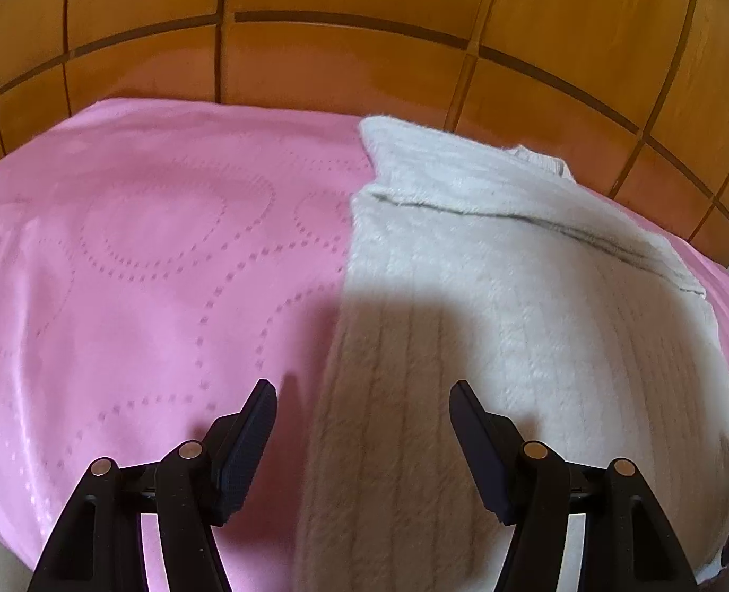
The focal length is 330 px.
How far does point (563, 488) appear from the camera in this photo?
0.184ft

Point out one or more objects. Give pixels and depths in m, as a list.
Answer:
- pink bedspread [126,243]: 0.164 m
- white knit garment [497,296]: 0.186 m
- wooden panelling [338,57]: 0.391 m

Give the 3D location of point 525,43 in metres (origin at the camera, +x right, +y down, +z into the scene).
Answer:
(0.245, -0.381, 0.335)

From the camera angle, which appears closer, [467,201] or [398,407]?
[398,407]

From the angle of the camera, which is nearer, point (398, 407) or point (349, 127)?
point (398, 407)

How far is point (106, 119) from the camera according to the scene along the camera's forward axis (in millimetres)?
326

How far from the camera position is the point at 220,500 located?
61 mm

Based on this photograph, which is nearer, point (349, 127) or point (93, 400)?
point (93, 400)

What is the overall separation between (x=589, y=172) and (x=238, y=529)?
27.51 inches

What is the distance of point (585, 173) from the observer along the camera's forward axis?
486 millimetres

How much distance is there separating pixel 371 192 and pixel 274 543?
220 millimetres

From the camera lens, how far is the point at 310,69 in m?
0.405

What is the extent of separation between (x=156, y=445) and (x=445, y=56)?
540 mm

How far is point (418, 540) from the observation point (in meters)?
0.095

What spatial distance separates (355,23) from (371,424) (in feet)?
1.633

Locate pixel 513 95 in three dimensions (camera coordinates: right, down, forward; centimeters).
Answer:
(23.9, -32.0, 40.9)

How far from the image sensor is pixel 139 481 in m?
0.061

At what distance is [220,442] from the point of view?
0.076m
